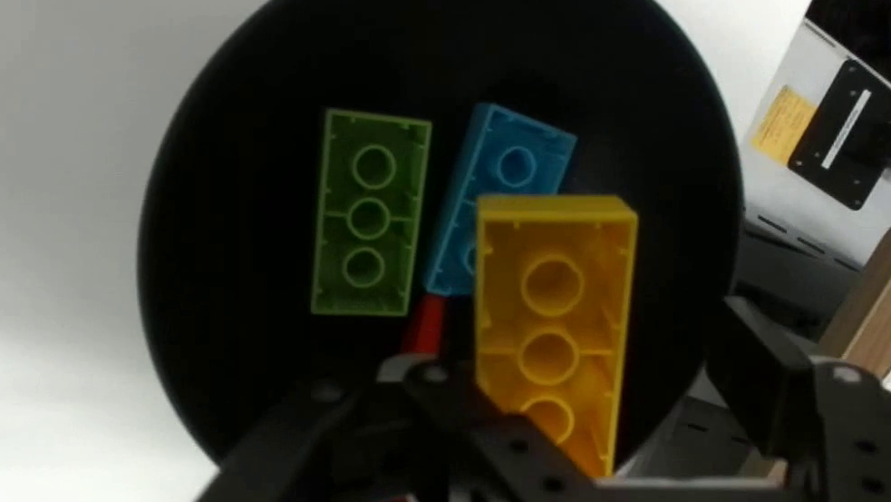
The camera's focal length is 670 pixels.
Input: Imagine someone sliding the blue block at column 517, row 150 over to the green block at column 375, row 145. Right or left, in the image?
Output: left
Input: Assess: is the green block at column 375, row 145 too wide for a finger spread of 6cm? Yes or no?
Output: no
